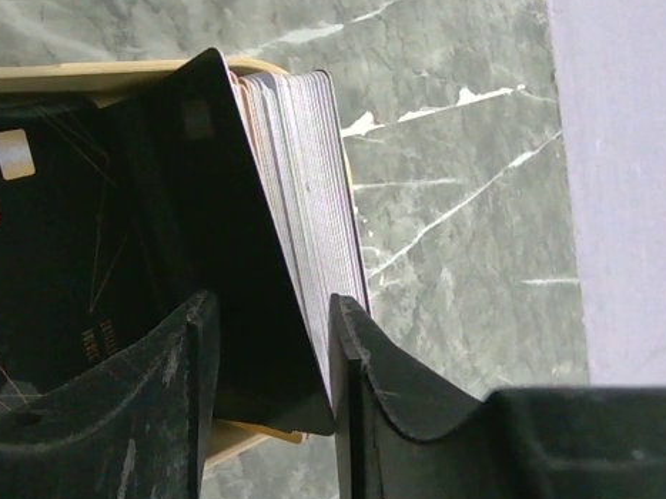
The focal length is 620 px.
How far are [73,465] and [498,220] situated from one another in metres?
0.289

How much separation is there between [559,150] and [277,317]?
27.6 centimetres

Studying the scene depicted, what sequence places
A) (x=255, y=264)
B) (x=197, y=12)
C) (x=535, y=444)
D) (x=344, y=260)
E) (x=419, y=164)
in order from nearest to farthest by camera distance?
1. (x=535, y=444)
2. (x=255, y=264)
3. (x=344, y=260)
4. (x=197, y=12)
5. (x=419, y=164)

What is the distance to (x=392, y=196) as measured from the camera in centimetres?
26.8

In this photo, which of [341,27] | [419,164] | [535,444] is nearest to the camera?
[535,444]

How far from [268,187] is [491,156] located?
203 mm

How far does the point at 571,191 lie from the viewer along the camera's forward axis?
0.382 m

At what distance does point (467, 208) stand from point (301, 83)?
6.65 inches

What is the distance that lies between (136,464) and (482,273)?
0.256 meters

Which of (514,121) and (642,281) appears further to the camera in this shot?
(642,281)

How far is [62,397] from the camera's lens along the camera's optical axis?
0.085 metres

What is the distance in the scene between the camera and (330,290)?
157 mm

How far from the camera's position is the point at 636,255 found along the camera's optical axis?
36.8 cm

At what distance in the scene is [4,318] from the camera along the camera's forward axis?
140 mm

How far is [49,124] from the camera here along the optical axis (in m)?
0.147

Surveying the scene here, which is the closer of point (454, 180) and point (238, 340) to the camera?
point (238, 340)

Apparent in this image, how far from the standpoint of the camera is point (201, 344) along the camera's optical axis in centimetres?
13.4

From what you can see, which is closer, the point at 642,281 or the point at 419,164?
the point at 419,164

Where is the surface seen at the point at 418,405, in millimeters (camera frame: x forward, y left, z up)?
(81, -11, -20)

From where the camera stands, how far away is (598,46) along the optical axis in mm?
346

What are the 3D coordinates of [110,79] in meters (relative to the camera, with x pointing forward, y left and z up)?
(0.141, 0.052, 0.040)

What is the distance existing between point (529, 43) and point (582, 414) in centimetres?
34.1

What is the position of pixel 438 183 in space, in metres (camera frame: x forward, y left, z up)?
(0.290, -0.049, 0.031)
